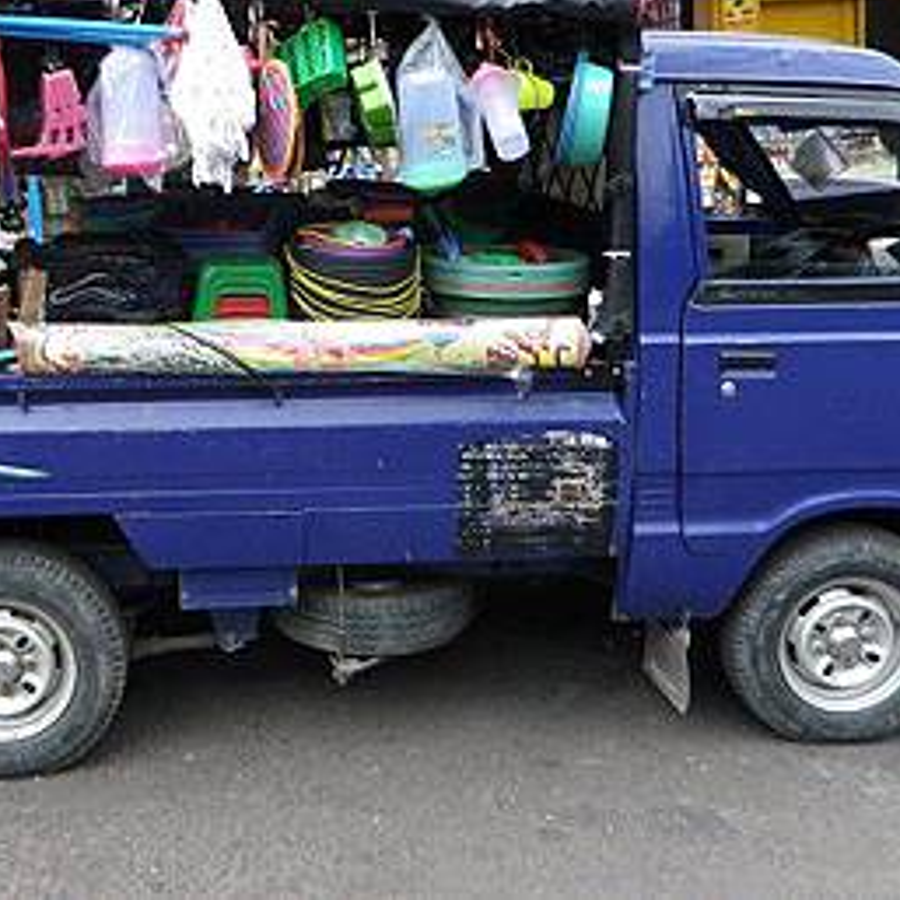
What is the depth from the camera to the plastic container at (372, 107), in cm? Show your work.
Edges: (365, 58), (386, 147)
Real size across the line of sight ≈ 23.6 cm
Size in the image = √((386 - 365)² + (147 - 58)²) = 91 px
Focal length ≈ 1360 px
Depth = focal length · real size / size in the image = 1360 · 23.6 / 91 = 352.7 cm
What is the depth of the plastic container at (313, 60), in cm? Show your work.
Edges: (302, 22), (334, 91)
Real size across the line of sight ≈ 19.9 cm
Size in the image = √((334 - 302)² + (91 - 22)²) = 76 px
Depth = focal length · real size / size in the image = 1360 · 19.9 / 76 = 356.1 cm
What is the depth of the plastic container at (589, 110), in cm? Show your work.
Edges: (595, 61), (576, 167)
Real size across the line of sight ≈ 28.3 cm
Size in the image = √((595 - 576)² + (167 - 61)²) = 108 px
Depth = focal length · real size / size in the image = 1360 · 28.3 / 108 = 356.4 cm
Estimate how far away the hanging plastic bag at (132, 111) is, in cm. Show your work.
Edges: (134, 46), (138, 176)
Real size across the line of sight ≈ 32.4 cm
Size in the image = √((138 - 134)² + (176 - 46)²) = 130 px
Depth = focal length · real size / size in the image = 1360 · 32.4 / 130 = 339.0 cm
